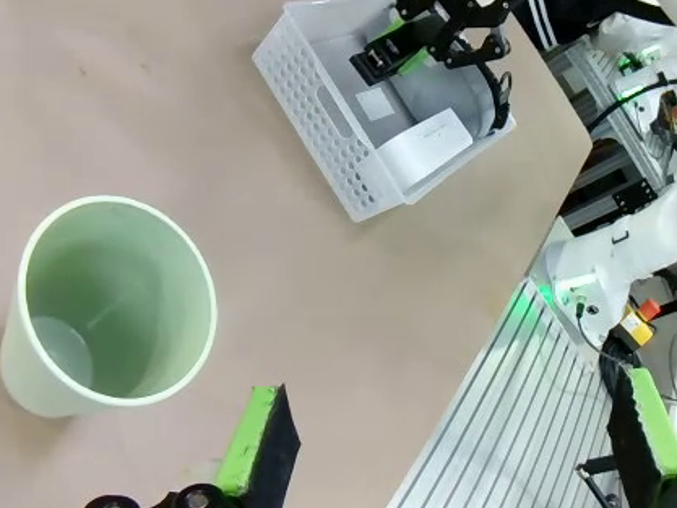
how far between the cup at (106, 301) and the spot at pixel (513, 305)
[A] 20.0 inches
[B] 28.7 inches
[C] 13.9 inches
B
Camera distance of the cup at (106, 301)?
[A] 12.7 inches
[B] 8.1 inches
A
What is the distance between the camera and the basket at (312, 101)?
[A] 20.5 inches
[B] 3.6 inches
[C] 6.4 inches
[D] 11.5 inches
A
